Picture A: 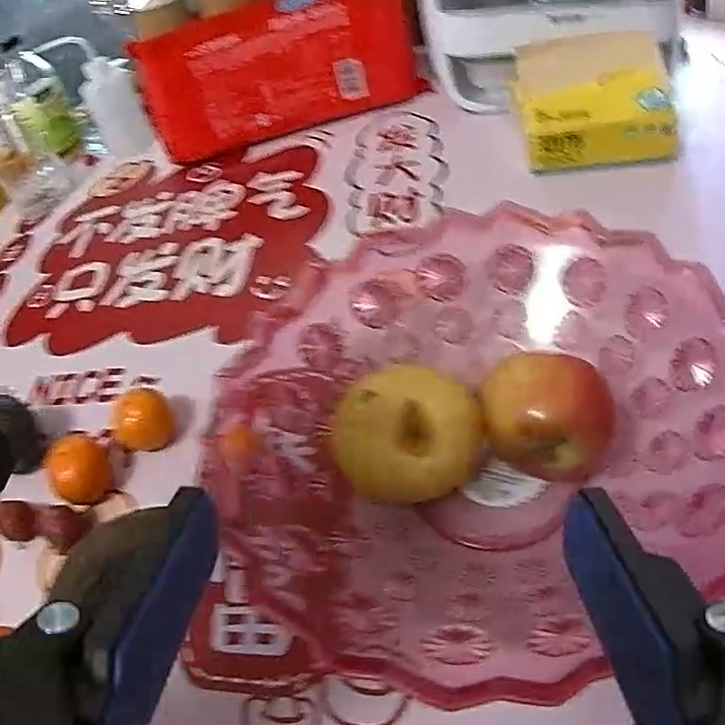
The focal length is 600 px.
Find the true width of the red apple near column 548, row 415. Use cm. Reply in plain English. The span of the red apple near column 548, row 415 from edge to edge is 6.2 cm.
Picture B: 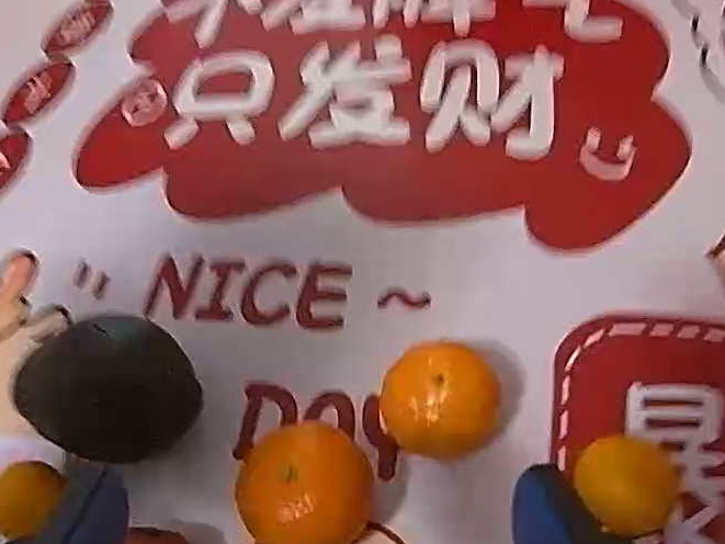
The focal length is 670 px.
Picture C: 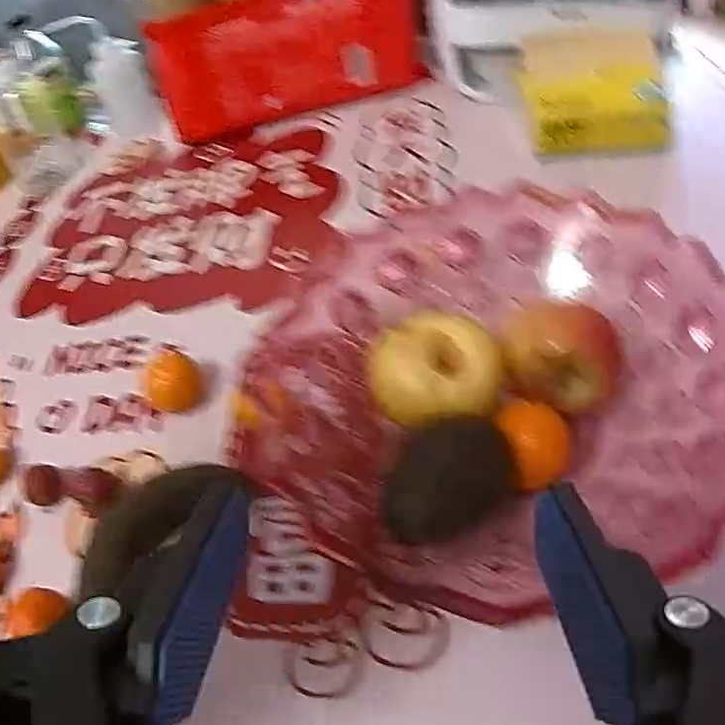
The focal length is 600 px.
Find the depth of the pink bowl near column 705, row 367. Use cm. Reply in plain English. The pink bowl near column 705, row 367 has a depth from the camera of 29.9 cm.
